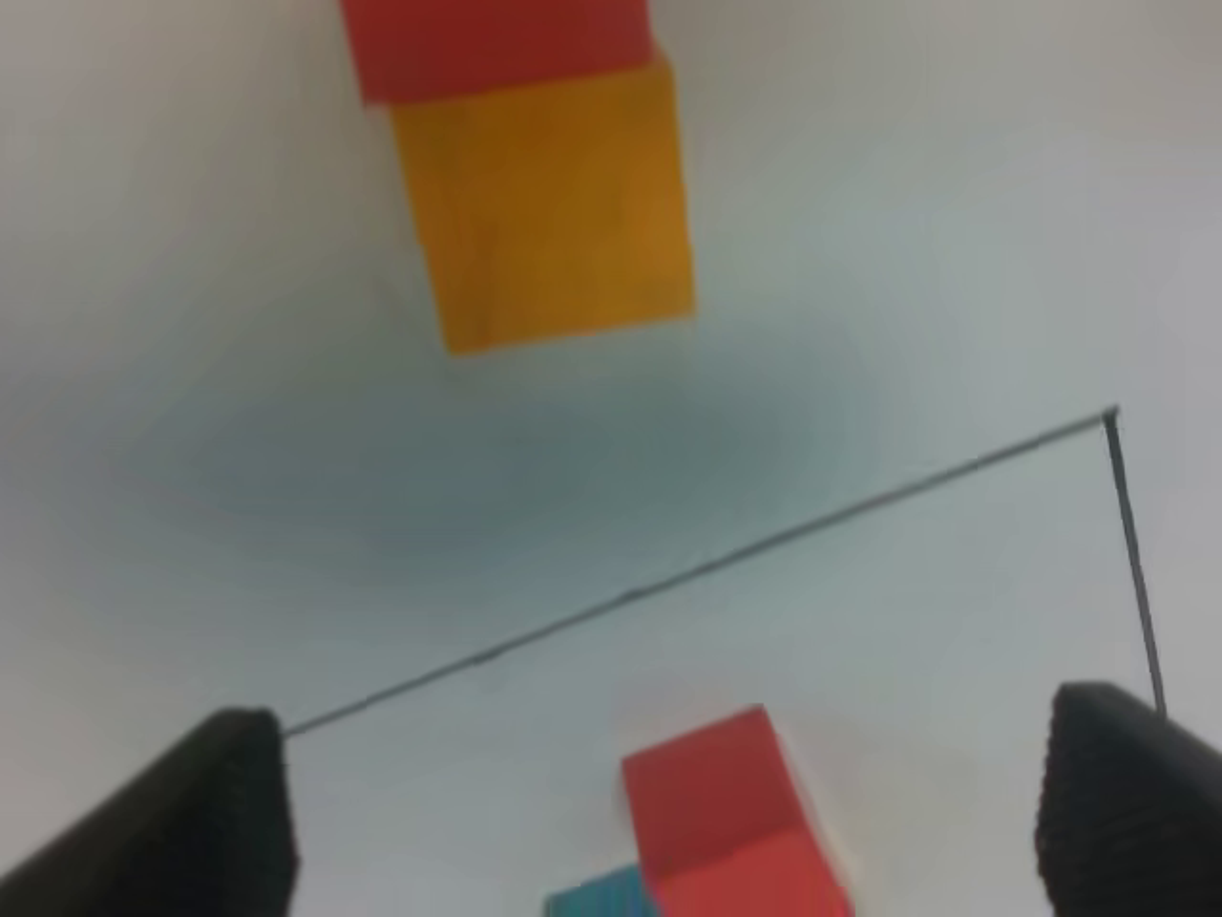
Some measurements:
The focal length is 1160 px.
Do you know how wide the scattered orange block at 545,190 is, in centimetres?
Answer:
About 3.8 cm, judging by the image.
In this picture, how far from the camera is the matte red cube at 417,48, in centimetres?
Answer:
Around 15.2 cm.
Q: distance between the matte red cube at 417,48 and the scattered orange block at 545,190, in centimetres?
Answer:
About 2.5 cm, straight-line.
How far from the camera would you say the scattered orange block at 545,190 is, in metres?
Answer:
It's about 0.165 m away.
